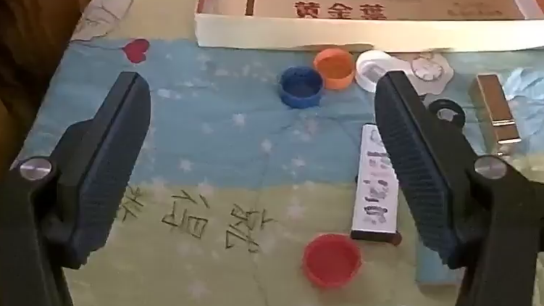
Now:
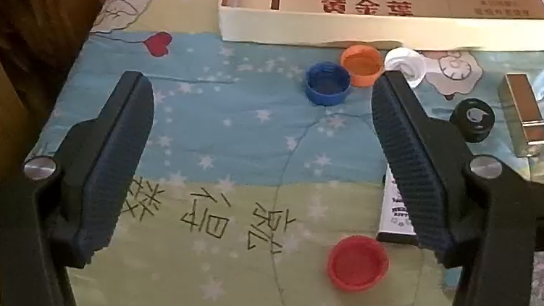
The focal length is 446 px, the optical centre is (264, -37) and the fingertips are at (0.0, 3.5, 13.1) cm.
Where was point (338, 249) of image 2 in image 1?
[312, 247]
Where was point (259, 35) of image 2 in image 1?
[235, 40]
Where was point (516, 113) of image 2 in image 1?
[487, 113]
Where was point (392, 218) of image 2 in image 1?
[365, 217]
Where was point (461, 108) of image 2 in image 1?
[432, 108]
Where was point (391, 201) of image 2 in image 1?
[364, 201]
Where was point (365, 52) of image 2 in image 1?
[337, 55]
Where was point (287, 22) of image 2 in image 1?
[261, 28]
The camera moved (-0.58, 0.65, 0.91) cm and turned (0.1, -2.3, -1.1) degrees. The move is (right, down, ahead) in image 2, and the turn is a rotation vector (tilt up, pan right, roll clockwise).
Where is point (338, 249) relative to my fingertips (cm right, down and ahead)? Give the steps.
Same point in image 1: (312, 247)
Lens distortion: too large to triangulate
Depth by eye ≈ 19.4 cm
Right of the camera ≈ 3.8 cm
Down from the camera ≈ 14.7 cm
Offset = (right, down, depth) − fingertips = (3.8, 14.7, 19.4) − (0.0, 3.5, 13.1) = (3.8, 11.2, 6.3) cm
Between the fingers? no
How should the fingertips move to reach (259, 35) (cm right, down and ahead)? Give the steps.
Same point in image 1: (235, 40)
Lens distortion: small
Corrected for the turn = (235, 40) rotated by (-0.1, 2.3, 1.1) degrees = (251, 40)
Disparity in x = 251 − 259 = -8 px, too small to triangulate
Depth by eye ≈ 31.9 cm
Right of the camera = (x − centre x) × depth / focal length = (259 − 264) × 31.9 / 446 = -0.4 cm
Down from the camera = (y − centre y) × depth / focal length = (35 − (-37)) × 31.9 / 446 = 5.1 cm
Offset = (right, down, depth) − fingertips = (-0.4, 5.1, 31.9) − (0.0, 3.5, 13.1) = (-0.4, 1.6, 18.8) cm
Between the fingers? no
